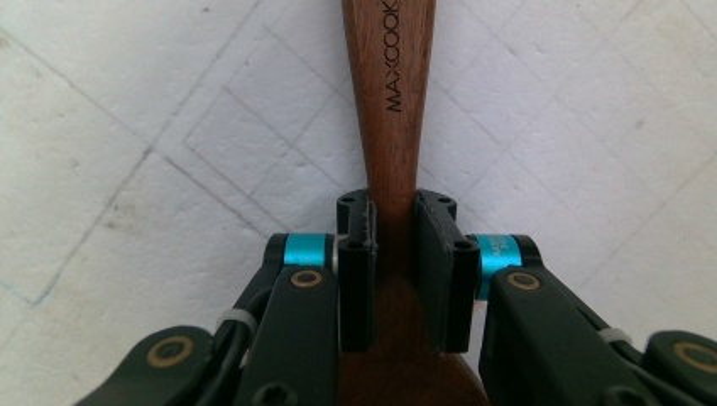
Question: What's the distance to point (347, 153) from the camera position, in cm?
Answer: Around 10.3 cm.

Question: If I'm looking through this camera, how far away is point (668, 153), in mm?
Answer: About 104 mm.

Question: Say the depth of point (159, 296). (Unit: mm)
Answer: Its depth is about 111 mm.

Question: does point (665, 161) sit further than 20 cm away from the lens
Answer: No

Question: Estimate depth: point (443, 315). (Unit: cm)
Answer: 7.2 cm, roughly.

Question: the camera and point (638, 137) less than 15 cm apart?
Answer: Yes

